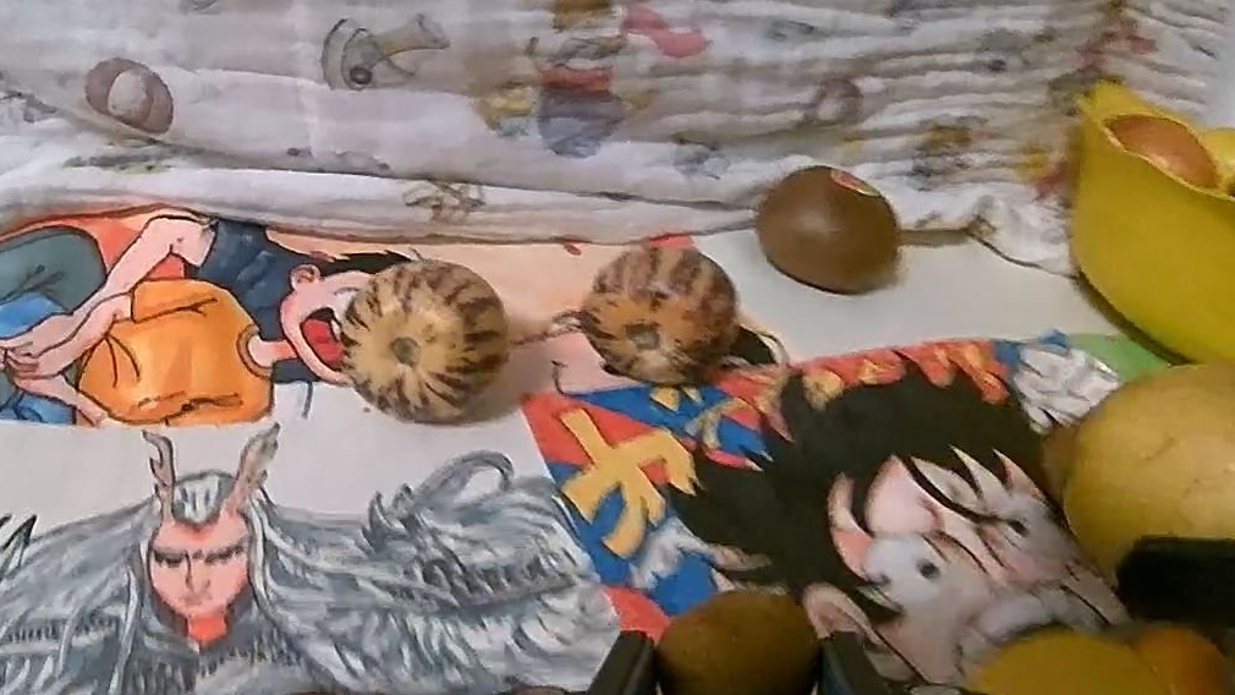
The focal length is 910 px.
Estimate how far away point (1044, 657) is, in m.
0.197
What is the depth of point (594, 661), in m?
0.226
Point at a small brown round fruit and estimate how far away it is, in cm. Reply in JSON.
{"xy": [825, 230], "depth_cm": 39.1}
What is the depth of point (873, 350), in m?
0.366
